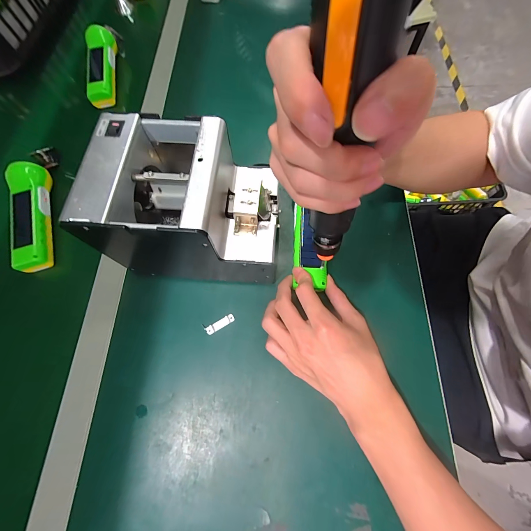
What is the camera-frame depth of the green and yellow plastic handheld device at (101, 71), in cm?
47.7
